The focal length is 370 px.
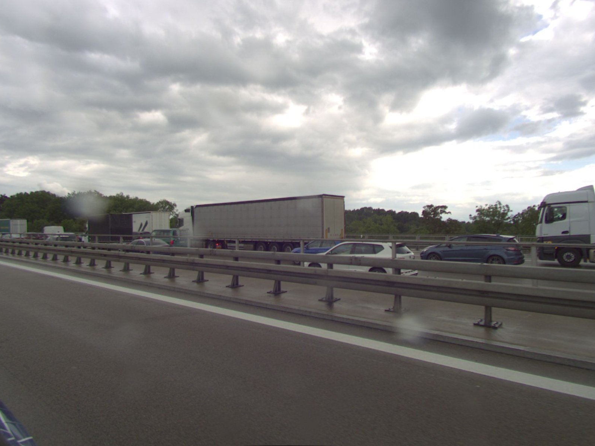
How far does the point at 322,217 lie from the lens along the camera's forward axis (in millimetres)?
23073

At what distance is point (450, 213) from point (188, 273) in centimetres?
4694

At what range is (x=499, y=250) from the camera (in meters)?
17.4

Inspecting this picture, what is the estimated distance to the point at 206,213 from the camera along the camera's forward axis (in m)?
30.5

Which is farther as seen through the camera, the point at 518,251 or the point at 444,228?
the point at 444,228

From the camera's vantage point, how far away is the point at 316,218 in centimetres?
2333

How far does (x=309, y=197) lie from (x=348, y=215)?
9.63 ft

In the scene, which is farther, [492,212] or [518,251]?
[492,212]

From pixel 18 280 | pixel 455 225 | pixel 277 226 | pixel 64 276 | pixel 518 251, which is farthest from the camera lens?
pixel 455 225

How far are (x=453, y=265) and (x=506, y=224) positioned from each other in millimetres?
68208

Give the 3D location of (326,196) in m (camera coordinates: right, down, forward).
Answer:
(1.77, -1.58, 22.79)

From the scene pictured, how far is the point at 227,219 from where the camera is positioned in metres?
28.9

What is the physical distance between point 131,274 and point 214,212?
19.0 meters

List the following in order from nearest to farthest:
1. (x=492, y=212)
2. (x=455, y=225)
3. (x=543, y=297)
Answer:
(x=543, y=297)
(x=455, y=225)
(x=492, y=212)

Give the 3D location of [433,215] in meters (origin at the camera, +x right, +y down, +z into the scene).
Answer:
(18.20, -1.04, 49.96)

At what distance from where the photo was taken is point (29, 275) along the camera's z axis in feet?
39.5

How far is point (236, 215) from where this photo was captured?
2812 centimetres

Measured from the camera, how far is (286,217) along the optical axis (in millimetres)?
24776

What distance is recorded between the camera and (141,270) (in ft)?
39.0

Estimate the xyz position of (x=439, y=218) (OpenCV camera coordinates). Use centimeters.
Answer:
(1935, -57, 5097)

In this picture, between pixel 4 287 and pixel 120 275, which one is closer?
pixel 4 287

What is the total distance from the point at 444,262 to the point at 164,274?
823 centimetres

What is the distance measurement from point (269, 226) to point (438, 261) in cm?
2069
